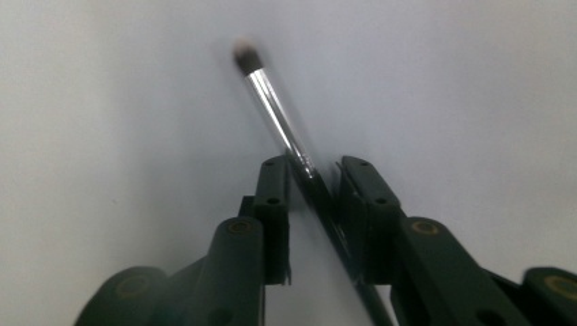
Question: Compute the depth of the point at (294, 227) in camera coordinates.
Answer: about 11.2 cm

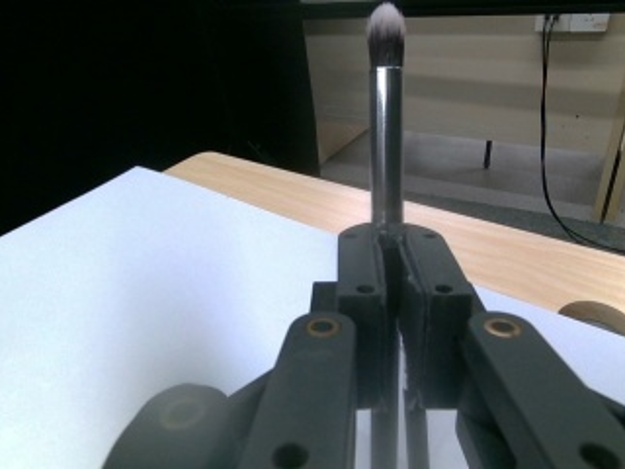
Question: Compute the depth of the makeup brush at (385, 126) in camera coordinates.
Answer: about 11.1 cm

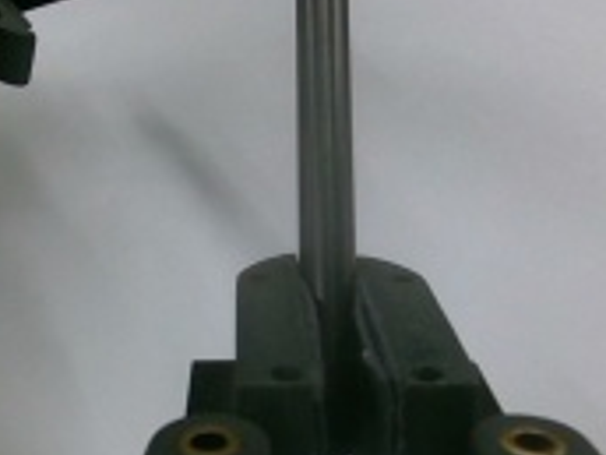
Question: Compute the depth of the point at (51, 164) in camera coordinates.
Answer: about 36.3 cm

